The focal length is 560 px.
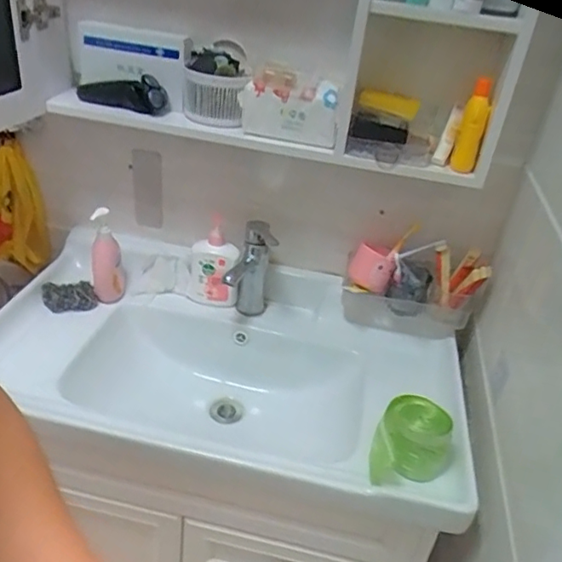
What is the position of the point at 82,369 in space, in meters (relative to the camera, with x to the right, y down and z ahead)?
(-0.347, 0.155, 0.973)

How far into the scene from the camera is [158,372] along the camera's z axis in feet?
3.447

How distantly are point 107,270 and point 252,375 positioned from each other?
1.095 feet

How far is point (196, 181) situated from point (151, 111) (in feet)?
0.560

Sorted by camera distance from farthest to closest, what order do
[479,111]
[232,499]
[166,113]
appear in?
[166,113], [232,499], [479,111]

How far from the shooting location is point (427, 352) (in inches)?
41.01

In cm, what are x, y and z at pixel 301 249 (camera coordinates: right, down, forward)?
(4.0, -6.4, 111.8)

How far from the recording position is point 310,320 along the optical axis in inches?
42.91

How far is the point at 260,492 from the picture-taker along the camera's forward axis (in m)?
0.804

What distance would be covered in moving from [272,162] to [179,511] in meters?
0.568

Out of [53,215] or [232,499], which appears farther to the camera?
[53,215]

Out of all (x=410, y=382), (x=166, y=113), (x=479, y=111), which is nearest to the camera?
(x=479, y=111)

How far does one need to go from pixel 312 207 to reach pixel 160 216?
1.000ft

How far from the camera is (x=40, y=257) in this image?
1161 millimetres

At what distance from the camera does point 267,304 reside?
1.097 m

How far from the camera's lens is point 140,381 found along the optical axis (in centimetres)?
102.0

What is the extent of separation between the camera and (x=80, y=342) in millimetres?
1006

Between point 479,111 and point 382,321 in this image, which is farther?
point 382,321

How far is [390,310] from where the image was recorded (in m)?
1.040

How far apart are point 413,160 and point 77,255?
0.656 metres

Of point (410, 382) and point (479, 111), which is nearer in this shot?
point (479, 111)

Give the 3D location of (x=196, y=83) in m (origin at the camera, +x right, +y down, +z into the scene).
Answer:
(-0.134, -0.313, 0.882)

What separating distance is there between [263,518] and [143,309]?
463mm
